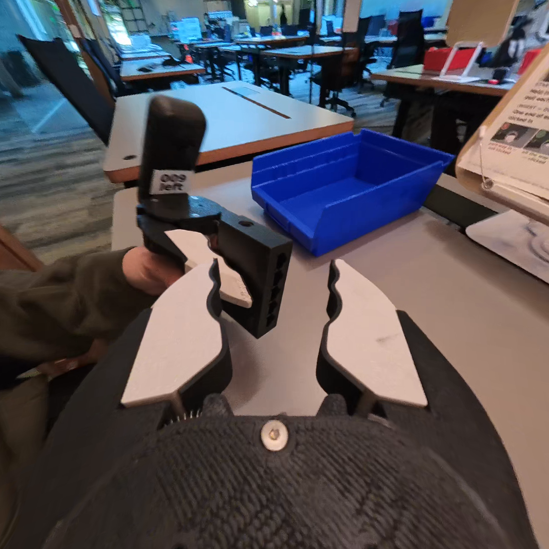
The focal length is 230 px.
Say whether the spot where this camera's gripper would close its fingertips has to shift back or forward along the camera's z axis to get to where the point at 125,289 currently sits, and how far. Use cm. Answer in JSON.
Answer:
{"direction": "forward", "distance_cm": 10.5}

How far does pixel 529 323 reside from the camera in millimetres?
284

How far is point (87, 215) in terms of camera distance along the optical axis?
75.53 inches

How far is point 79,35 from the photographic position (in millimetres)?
3285

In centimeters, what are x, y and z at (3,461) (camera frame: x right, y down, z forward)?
(-24.6, 16.9, 20.9)

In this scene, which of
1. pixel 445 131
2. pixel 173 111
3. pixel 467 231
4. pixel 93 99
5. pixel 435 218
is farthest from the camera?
pixel 445 131

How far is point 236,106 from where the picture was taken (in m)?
0.993

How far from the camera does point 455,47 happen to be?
1.379 m

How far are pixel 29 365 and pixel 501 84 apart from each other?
6.923 ft

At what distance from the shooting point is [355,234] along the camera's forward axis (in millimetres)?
396

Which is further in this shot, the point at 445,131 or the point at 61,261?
the point at 445,131

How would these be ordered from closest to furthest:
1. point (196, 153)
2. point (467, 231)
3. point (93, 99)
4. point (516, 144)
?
point (196, 153) < point (516, 144) < point (467, 231) < point (93, 99)

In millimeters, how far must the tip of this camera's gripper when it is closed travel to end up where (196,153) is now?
141

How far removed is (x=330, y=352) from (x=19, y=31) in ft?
22.343

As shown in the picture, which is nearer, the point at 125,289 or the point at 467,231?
the point at 125,289

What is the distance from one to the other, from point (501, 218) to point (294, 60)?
133.71 inches

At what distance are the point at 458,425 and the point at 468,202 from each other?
0.579 m

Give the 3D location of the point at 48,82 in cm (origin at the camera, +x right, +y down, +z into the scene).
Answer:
(-428.2, -363.7, 436.9)

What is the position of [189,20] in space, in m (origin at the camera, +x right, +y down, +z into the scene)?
(-1.695, -5.069, 4.590)

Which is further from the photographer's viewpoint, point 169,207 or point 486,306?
point 486,306

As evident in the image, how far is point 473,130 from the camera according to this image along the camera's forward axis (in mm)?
1536

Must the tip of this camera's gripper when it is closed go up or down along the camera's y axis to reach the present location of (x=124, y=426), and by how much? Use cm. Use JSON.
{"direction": "down", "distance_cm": 4.4}

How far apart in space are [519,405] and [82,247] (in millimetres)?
2141

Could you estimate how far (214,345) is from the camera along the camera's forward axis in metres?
0.075

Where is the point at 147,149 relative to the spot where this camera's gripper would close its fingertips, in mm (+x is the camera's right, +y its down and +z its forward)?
(-105, -95, 46)

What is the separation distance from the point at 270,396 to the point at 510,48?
2314mm

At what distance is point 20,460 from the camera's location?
220mm
